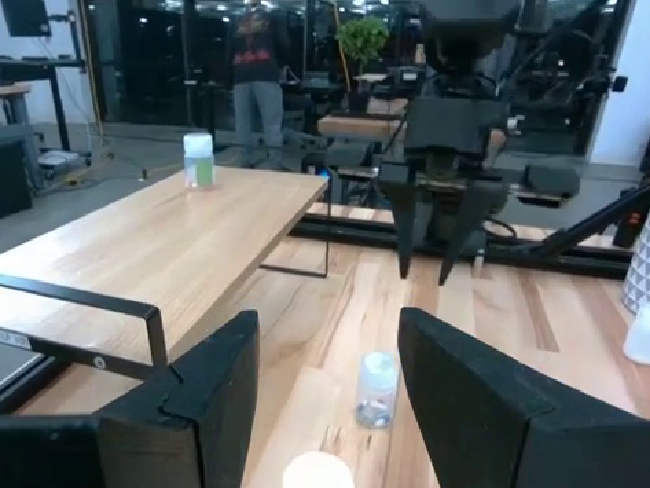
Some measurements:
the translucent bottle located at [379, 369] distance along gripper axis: 9 inches
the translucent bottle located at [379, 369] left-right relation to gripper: right
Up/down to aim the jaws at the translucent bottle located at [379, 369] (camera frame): down
